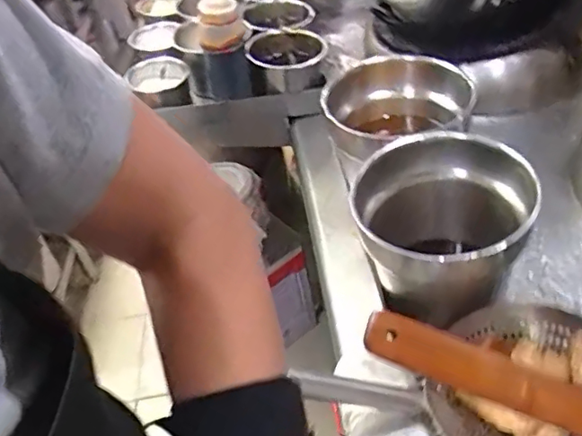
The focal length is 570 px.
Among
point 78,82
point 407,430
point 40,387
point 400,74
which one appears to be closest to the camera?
point 40,387

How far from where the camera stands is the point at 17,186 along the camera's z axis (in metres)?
0.262

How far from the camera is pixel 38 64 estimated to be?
263 millimetres

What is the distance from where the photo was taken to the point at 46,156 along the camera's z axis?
0.856ft

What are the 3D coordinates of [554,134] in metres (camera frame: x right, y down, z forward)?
(0.489, -0.156, 1.017)

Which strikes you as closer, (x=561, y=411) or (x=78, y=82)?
(x=78, y=82)

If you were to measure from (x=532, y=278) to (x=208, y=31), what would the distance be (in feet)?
2.246

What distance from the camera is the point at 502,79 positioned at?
3.916 feet

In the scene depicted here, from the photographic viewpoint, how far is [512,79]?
3.924 feet

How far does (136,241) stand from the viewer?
1.034 ft

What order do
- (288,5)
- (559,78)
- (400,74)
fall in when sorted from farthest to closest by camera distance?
(288,5)
(559,78)
(400,74)

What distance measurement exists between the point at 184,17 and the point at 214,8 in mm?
327

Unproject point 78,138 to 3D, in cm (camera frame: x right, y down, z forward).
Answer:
(-9.5, -3.6, 26.9)

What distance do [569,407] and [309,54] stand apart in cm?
86.6

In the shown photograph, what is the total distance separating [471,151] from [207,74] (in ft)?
1.991

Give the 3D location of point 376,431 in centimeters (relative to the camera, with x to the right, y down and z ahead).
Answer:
(10.3, 25.4, 67.0)

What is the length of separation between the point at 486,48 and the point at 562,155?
0.252 m

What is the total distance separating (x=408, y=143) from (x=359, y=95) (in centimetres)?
19.7

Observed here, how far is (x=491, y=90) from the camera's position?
1.233 metres

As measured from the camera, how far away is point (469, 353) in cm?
45.8

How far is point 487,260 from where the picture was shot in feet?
2.309

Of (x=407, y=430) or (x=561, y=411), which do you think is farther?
(x=407, y=430)
